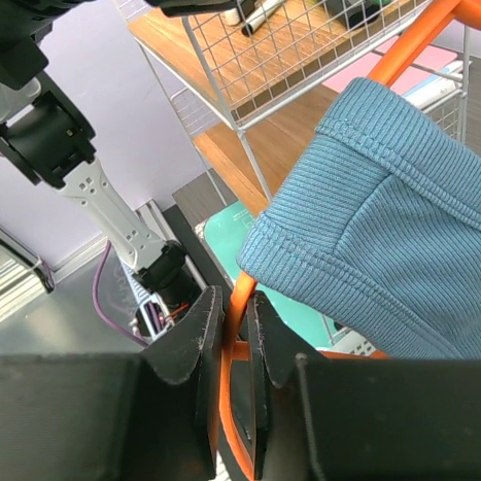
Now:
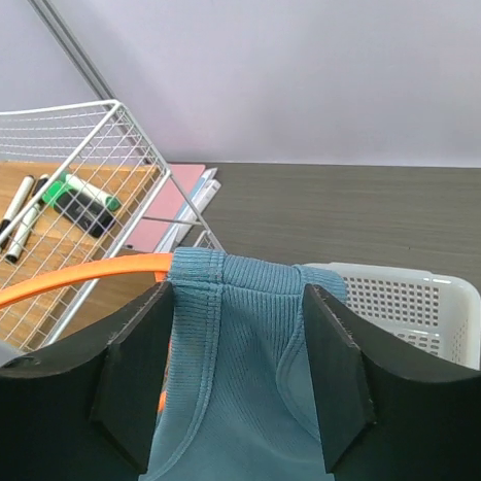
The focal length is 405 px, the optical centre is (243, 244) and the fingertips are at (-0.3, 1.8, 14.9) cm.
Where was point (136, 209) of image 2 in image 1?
[409, 12]
